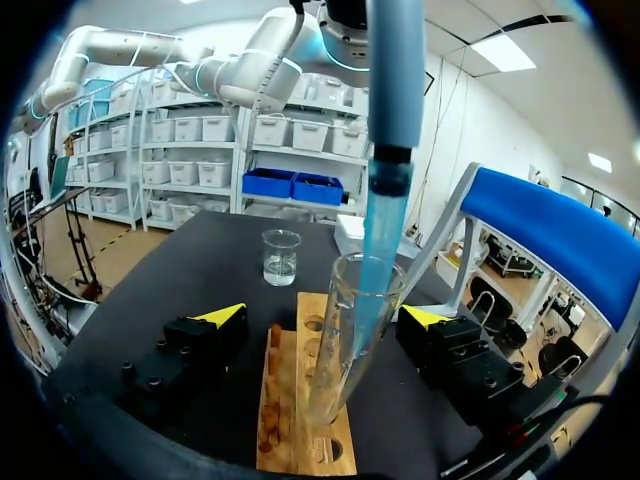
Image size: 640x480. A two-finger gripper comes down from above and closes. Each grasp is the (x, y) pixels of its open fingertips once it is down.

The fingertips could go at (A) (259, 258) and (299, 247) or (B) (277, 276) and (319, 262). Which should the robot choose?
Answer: A

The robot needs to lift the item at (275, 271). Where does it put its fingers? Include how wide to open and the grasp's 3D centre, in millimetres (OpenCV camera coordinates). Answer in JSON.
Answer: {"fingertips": [[255, 250], [304, 255]], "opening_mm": 86, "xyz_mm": [-76, 33, 359]}

